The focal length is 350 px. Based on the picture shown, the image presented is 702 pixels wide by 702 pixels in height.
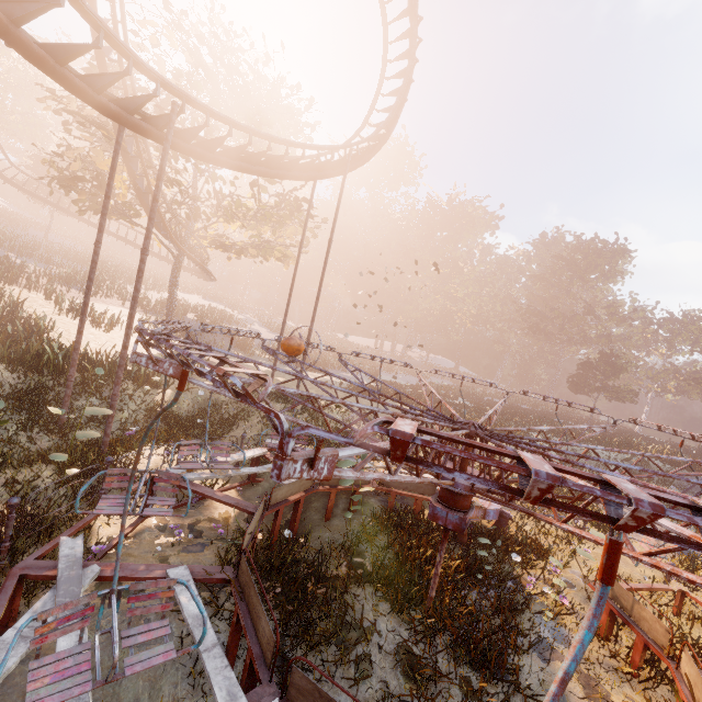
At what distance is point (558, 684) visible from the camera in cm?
111

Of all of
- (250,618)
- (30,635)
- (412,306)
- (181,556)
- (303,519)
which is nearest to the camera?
(30,635)

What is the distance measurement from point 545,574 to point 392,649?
195 inches

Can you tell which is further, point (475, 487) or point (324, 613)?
point (324, 613)

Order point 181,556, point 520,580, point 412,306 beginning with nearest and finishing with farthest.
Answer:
point 181,556 < point 520,580 < point 412,306

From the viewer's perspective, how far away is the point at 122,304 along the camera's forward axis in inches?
1123

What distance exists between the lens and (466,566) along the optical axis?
734 centimetres

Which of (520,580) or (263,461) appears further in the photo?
(263,461)

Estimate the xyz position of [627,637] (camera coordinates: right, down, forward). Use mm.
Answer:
(5280, 5468, 6691)

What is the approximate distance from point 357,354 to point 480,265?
6277 centimetres

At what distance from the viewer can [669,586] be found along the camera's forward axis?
760 cm

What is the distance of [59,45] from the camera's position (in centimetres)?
728

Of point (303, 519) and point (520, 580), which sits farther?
point (303, 519)

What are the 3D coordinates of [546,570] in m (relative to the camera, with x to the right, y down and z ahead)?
(4.51, 5.07, 8.09)

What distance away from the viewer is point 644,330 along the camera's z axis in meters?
54.9

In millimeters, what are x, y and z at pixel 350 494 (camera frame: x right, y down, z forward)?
(-16, 4062, 9961)

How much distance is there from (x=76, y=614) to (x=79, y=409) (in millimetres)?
10280

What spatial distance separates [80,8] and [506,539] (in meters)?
14.8

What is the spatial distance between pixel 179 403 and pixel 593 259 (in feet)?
192

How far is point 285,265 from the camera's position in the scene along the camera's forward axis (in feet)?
99.5

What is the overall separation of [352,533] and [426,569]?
165 centimetres

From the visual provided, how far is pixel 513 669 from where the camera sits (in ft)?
17.0

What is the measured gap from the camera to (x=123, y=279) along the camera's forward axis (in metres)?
38.6
